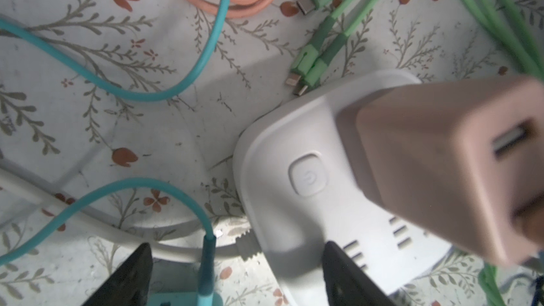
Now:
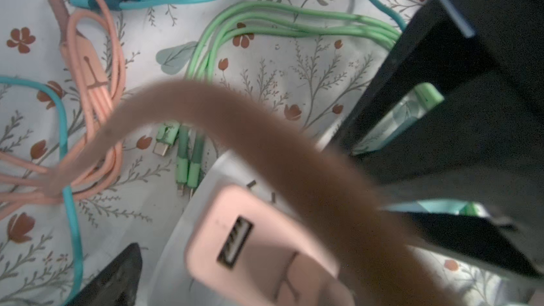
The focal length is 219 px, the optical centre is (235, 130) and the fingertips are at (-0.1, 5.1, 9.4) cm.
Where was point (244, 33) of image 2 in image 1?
out of view
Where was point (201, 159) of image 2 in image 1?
[329, 63]
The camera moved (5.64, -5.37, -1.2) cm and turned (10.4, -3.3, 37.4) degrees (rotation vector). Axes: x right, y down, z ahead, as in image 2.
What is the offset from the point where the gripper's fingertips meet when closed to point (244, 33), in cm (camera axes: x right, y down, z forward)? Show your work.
Match in image 1: out of view, so can't triangulate
Estimated depth ≈ 15.1 cm
Right of the camera ≈ 0.6 cm
Down from the camera ≈ -6.3 cm
From the fingertips = (right, down, depth) − fingertips = (0.6, -6.3, 15.1) − (-0.1, 5.1, 9.4) = (0.7, -11.4, 5.7) cm
Between the fingers? no
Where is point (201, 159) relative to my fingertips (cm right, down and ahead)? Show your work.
Match in image 1: (329, 63)
Lens distortion: small
Without the rotation = (329, 63) rotated by (-10.4, 3.3, -37.4) degrees = (291, 56)
Parallax in y = 56 − 159 = -103 px
Pixels from centre = 56 − 130 = -74 px
Depth = (focal length × move down − pixels from centre × move ahead) ÷ parallax = (219 × (-5.37) − (-74) × (-1.2)) ÷ (-103) = (-1176.03 − 88.8) ÷ (-103) = -1264.83 ÷ (-103) = 12.3 cm
Right of the camera ≈ -2.0 cm
Down from the camera ≈ 1.5 cm
From the fingertips = (right, down, depth) − fingertips = (-2.0, 1.5, 12.3) − (-0.1, 5.1, 9.4) = (-1.9, -3.6, 2.9) cm
Between the fingers? no
